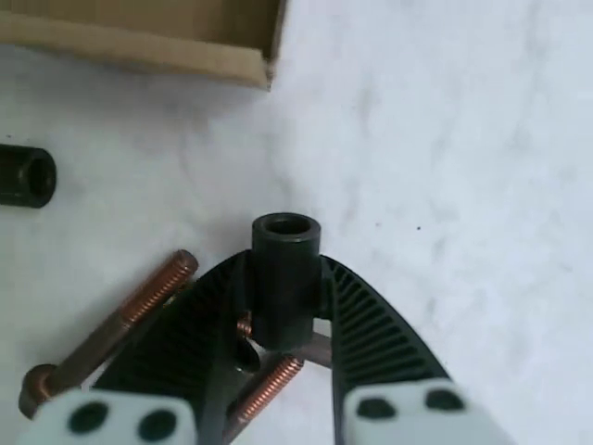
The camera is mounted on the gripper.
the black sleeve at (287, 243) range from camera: 11.0 centimeters
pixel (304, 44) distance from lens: 12.0 centimeters
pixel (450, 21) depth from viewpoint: 11.9 centimeters
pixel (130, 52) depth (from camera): 8.2 centimeters
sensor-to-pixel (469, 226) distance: 13.4 centimeters
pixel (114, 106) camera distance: 12.5 centimeters
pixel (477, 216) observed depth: 13.3 centimeters
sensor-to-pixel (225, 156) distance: 12.9 centimeters
